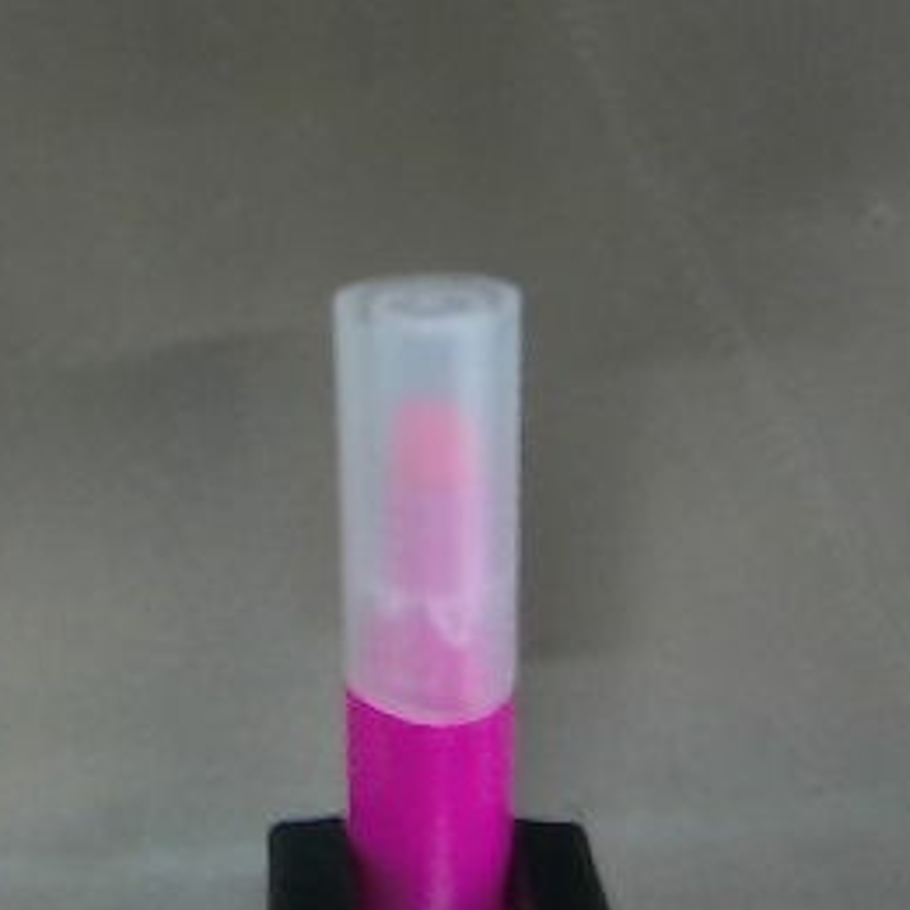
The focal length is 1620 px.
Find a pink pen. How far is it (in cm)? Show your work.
Location: (425, 348)
Edge pixels: (348, 724), (512, 724)
Size in pixels = 512 − 348 = 164 px
Physical size ≈ 1.5 cm
Depth = focal length × physical size / size in pixels = 1620 × 1.5 / 164 = 14.8 cm
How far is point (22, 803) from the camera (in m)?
0.182
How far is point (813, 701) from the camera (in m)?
0.169
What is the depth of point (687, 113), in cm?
15.5
